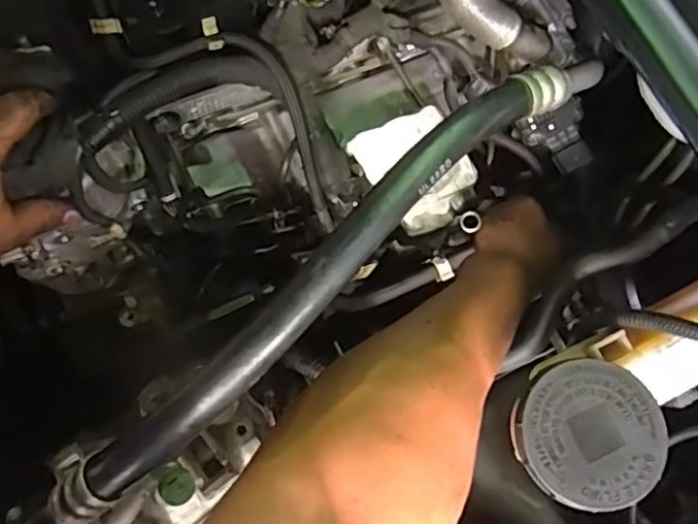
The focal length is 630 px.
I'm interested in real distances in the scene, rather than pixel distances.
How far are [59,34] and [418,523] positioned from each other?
44.4 cm

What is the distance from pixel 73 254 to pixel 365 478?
38.1 centimetres

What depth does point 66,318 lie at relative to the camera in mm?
612

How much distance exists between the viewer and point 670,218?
16.14 inches

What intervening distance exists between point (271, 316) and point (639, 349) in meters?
0.213

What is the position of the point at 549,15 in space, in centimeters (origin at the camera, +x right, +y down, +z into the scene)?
(19.5, -24.0, 60.1)

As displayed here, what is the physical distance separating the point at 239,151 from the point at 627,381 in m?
0.386

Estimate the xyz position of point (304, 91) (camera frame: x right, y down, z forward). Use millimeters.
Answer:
(-34, -130, 476)

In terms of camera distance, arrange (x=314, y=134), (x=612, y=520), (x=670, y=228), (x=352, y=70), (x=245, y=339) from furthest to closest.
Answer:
(x=352, y=70)
(x=612, y=520)
(x=314, y=134)
(x=670, y=228)
(x=245, y=339)

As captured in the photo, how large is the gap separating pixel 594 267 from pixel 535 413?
14.4cm

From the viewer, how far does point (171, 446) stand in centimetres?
28.3

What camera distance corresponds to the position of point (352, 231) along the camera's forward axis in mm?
293

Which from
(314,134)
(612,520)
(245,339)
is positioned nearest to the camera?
(245,339)

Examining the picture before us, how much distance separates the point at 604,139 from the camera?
26.33 inches

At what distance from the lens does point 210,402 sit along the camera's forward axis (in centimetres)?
28.1

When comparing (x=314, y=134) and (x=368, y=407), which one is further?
(x=314, y=134)

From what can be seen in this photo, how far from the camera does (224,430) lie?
40.3 centimetres

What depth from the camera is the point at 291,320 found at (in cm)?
28.7

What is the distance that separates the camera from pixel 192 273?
2.060 ft

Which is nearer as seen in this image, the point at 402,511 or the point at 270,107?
the point at 402,511

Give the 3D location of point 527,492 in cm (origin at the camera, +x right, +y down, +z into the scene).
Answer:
(14.9, 19.2, 53.2)

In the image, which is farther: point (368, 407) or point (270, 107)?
point (270, 107)

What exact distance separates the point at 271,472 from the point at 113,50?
1.048 feet
